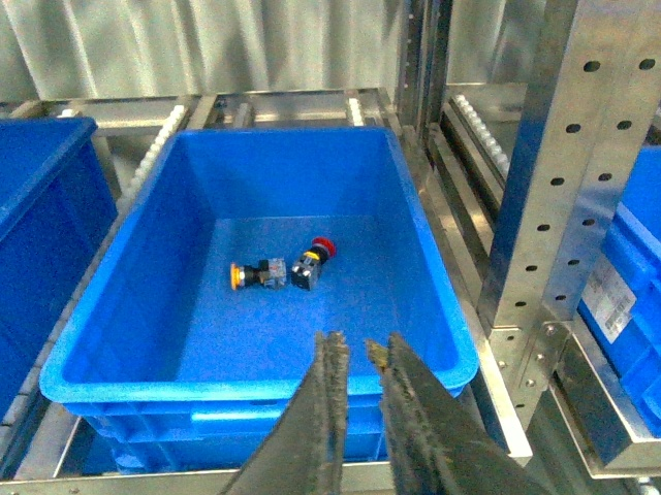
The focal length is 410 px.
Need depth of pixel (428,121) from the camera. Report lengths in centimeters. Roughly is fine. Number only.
100
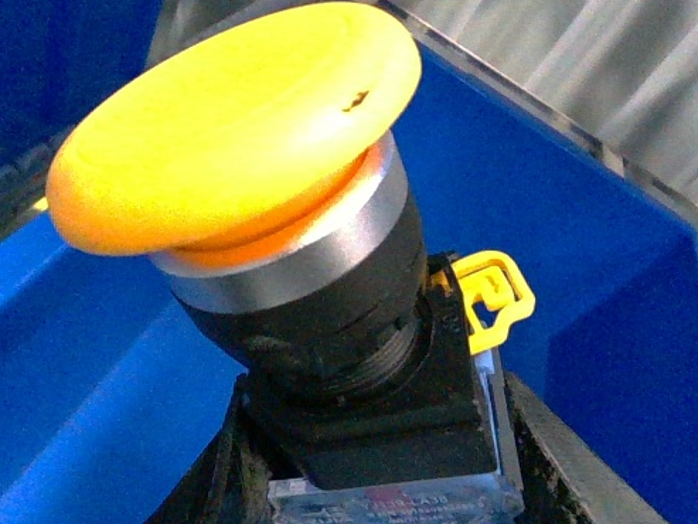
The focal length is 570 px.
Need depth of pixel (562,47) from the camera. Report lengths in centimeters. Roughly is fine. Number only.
95
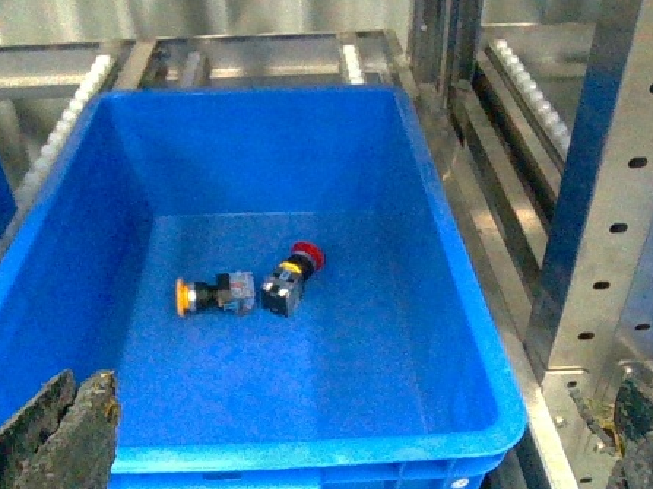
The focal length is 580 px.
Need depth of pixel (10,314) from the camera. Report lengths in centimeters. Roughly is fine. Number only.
39
